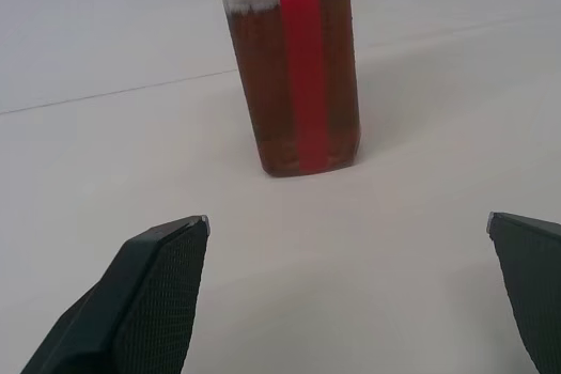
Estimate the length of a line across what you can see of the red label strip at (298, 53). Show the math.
Physical size ≈ 1.3 cm
Endpoints: (286, 55), (322, 50)
Apparent size = sqrt((322 - 286)^2 + (55 - 50)^2) = 36 px
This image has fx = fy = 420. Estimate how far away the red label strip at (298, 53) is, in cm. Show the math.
Distance = focal length * physical size / apparent size = 420 * 1.3 / 36 = 15.2 cm
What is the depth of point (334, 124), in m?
0.167
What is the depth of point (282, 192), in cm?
17.0
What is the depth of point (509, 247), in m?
0.092
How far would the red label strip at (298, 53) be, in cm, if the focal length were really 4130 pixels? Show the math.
Distance = focal length * physical size / apparent size = 4130 * 1.3 / 36 = 149.1 cm
